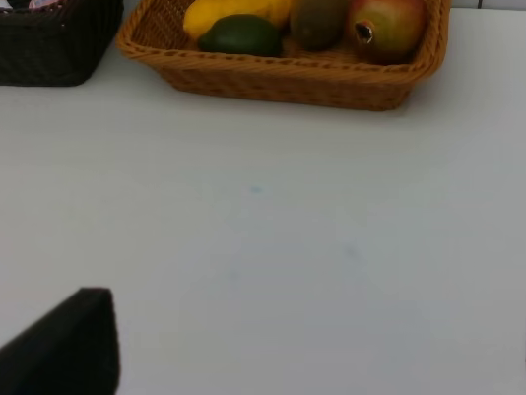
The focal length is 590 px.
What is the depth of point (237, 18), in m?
0.579
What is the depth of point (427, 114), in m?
0.548
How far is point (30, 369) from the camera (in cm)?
9.3
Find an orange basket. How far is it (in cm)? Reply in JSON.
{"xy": [286, 81], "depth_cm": 53.9}
